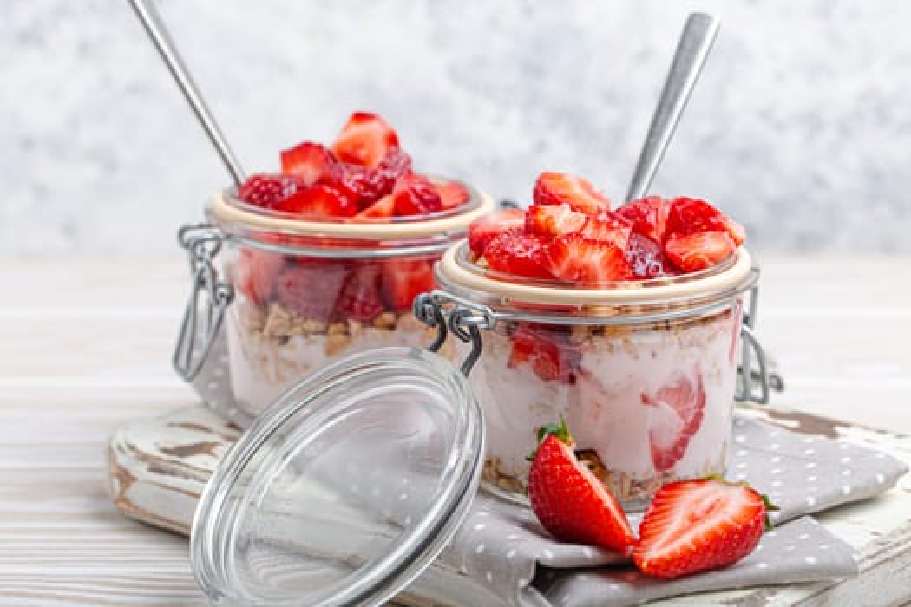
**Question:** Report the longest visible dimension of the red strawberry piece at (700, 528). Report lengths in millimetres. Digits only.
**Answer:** 42

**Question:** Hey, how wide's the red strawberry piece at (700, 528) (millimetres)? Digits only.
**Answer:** 27

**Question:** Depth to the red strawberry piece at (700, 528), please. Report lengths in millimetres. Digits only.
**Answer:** 668

